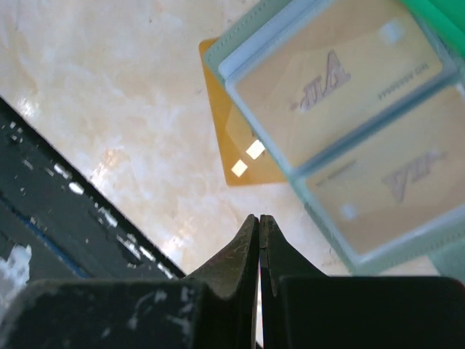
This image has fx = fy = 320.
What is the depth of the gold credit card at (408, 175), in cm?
17.6
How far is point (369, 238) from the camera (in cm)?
18.3
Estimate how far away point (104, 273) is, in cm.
24.4
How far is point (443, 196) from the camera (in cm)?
16.6
